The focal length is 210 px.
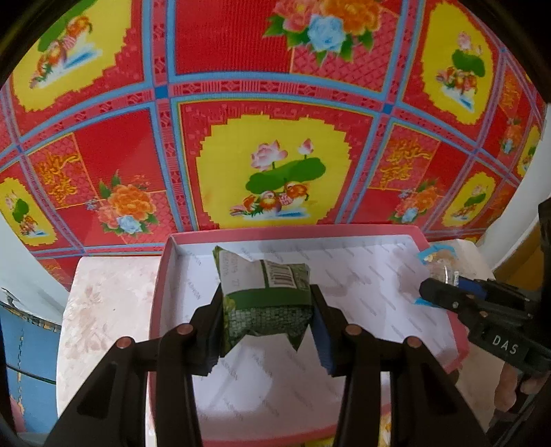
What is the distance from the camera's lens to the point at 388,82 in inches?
3.78

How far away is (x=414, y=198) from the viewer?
0.611ft

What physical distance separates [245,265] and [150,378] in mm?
93

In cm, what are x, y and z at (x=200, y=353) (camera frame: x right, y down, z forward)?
(-2.4, 4.3, 6.4)

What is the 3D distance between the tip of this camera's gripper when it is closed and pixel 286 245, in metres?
0.084

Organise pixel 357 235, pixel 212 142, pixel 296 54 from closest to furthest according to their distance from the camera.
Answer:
1. pixel 296 54
2. pixel 212 142
3. pixel 357 235

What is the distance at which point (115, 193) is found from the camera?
0.443ft

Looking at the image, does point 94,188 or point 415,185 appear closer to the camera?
point 94,188

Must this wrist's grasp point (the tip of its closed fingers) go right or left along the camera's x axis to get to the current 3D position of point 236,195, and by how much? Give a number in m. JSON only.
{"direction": "left", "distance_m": 0.024}

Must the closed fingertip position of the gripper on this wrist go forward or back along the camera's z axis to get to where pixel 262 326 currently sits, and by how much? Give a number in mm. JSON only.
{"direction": "back", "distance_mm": 41}

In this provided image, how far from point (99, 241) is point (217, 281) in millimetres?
137

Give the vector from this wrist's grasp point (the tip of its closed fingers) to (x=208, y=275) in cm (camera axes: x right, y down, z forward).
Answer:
(-5.4, 0.3, 5.8)

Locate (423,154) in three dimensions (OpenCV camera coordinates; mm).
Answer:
(143, -73, 143)

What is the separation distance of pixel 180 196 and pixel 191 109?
0.230 ft

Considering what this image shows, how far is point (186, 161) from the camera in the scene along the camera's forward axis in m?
0.131

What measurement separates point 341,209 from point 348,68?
4.95 inches

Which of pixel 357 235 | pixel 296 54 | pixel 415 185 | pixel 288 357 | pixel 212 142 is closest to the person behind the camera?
pixel 296 54

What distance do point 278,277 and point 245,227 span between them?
9.6cm

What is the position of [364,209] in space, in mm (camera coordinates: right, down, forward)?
(97, -25, 192)

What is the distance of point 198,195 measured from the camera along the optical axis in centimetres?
15.5

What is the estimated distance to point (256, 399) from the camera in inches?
4.85

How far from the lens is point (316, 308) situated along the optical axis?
9.3 cm

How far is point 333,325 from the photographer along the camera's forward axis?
0.077 meters

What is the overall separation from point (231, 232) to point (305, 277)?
0.098m

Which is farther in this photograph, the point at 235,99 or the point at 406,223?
the point at 406,223

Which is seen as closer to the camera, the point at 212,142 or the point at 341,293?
the point at 212,142

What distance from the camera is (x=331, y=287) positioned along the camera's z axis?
0.193m
